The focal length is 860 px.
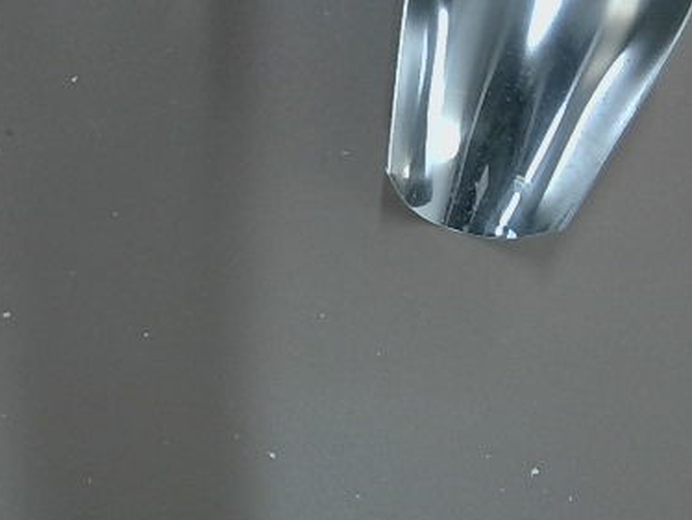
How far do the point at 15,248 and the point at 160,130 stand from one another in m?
0.073

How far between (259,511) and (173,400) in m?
0.055

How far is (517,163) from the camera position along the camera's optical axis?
309 mm

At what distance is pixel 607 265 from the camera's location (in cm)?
33.4

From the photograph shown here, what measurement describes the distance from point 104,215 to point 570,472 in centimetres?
20.7

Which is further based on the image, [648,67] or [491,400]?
[491,400]

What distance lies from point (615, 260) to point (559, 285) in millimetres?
23

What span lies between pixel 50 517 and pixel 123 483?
0.032 meters

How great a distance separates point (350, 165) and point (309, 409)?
0.097 m

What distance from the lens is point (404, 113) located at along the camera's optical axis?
12.08 inches

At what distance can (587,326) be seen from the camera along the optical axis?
0.335m

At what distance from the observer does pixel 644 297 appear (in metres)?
0.335

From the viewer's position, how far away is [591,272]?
13.15 inches

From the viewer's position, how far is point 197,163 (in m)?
0.330

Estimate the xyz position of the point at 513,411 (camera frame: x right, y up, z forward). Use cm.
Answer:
(6.5, -5.9, 33.7)

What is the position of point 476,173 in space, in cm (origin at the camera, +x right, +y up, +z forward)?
(4.7, 3.2, 31.3)

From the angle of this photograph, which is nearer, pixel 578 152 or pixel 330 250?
pixel 578 152

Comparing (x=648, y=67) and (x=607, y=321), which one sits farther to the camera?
(x=607, y=321)

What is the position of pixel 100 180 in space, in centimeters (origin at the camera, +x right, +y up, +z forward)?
(-9.6, 3.1, 33.0)

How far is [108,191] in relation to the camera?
0.330 metres

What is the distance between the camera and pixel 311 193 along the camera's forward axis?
33.1cm
